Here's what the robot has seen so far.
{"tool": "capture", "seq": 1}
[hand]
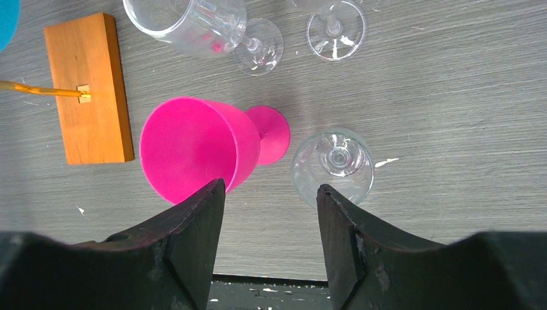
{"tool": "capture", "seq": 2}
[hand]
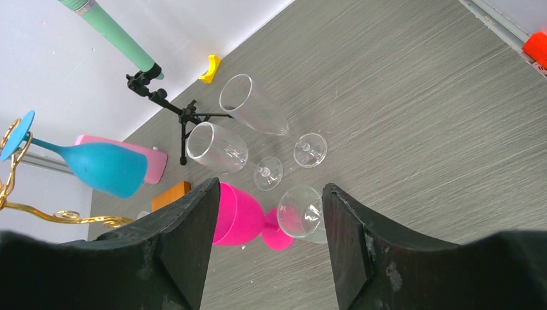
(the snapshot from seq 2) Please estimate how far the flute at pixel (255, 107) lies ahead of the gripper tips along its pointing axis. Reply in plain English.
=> 18.6 cm from the fingertips.
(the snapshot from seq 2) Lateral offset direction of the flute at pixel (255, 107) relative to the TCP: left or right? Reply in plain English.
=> Looks like left.
